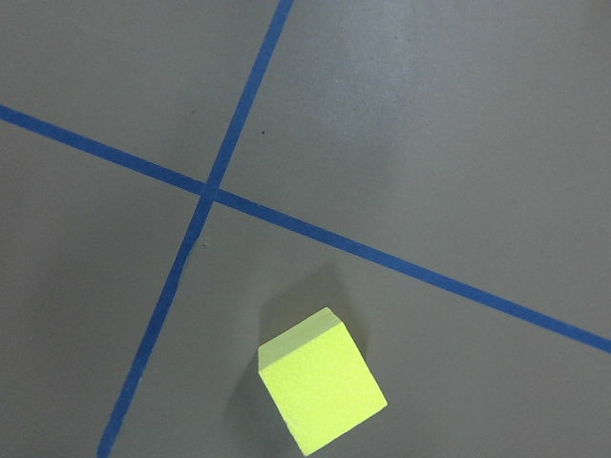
Seen from the camera, the surface at x=267, y=218 lies at a depth of 12.6 in.
The distance separating the surface at x=47, y=222 and the surface at x=48, y=264 is roughly 1.1 in.
The camera sees the surface at x=10, y=144 at a depth of 12.0 in.
In camera coordinates, the surface at x=48, y=264 has a depth of 11.9 in.
